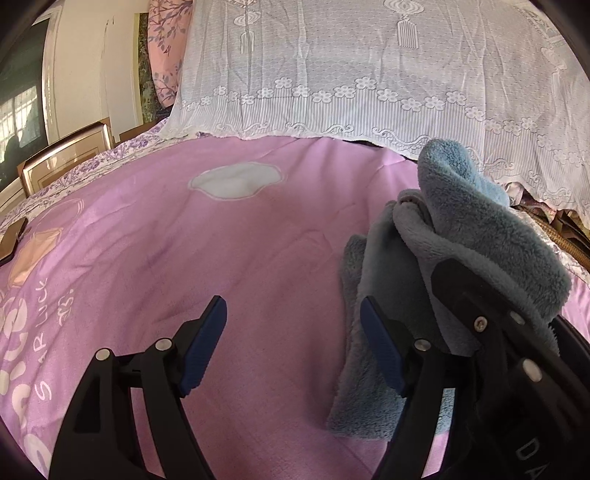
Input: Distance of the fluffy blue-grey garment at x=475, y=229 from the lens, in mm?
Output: about 75 millimeters
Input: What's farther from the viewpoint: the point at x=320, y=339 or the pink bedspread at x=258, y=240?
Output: the pink bedspread at x=258, y=240
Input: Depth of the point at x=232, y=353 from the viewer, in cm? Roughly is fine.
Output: about 14 centimeters
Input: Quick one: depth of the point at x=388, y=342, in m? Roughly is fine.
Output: about 0.07 meters
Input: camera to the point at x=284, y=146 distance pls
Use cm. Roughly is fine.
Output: about 48 centimeters
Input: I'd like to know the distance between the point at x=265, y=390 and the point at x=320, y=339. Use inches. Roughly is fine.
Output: about 2 inches
